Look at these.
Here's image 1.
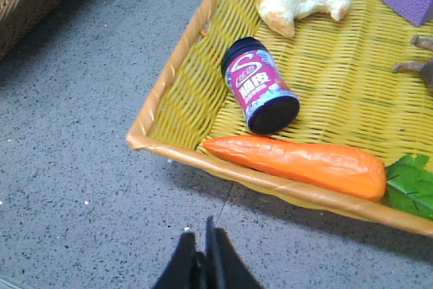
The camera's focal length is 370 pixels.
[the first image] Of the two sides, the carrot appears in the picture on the right.
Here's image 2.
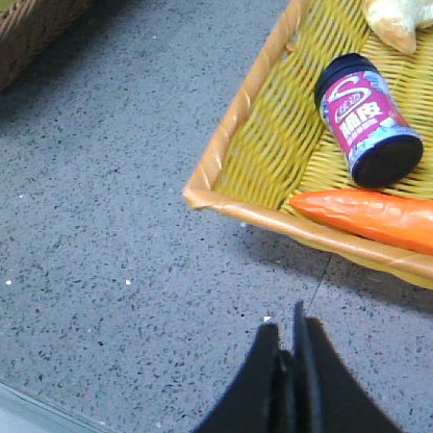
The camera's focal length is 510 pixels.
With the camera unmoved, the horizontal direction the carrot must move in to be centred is left.
